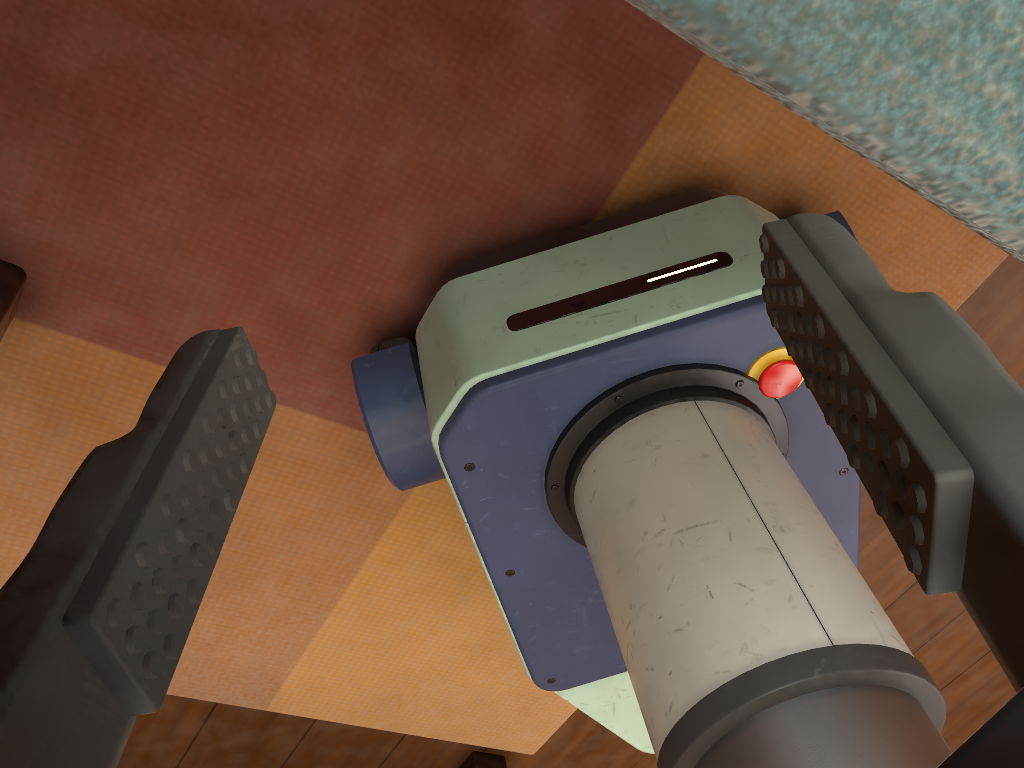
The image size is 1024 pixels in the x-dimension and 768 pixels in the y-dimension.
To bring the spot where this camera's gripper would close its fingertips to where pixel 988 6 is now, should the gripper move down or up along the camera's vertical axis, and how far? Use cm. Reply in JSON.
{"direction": "up", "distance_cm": 11.6}

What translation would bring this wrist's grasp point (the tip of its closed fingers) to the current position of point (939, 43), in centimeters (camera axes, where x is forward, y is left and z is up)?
(15.4, -14.6, 10.5)

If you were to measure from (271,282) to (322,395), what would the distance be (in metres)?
0.14

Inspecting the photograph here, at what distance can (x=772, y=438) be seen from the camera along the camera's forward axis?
0.65m

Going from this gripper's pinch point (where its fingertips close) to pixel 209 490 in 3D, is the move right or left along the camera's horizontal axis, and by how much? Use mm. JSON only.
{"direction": "left", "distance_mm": 39}

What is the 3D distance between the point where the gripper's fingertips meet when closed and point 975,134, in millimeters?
259

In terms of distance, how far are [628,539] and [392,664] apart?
0.67 metres

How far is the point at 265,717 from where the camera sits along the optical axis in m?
1.17

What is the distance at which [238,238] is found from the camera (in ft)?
2.40

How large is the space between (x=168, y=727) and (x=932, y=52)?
119.6cm

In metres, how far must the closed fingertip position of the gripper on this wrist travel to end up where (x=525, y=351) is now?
0.48

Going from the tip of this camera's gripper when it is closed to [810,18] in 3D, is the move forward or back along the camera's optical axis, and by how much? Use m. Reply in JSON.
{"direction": "forward", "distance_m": 0.141}

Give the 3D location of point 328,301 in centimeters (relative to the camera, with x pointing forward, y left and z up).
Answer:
(78.3, 16.9, 7.6)

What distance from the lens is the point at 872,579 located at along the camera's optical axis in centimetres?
122.5

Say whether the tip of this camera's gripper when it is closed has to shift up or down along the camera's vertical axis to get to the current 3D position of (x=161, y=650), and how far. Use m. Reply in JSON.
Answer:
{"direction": "down", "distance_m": 0.040}

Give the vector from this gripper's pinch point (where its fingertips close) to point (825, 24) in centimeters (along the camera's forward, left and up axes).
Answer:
(14.3, -10.4, 10.7)

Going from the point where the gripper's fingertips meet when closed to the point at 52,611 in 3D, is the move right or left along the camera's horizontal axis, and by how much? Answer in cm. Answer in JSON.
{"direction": "left", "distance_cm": 4.5}

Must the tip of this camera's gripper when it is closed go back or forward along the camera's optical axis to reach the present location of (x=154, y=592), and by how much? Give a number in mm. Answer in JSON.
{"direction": "back", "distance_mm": 39}

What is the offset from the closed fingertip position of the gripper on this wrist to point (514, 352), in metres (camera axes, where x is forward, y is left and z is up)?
(0.479, -0.003, 0.012)

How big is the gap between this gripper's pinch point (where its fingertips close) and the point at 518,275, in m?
0.56
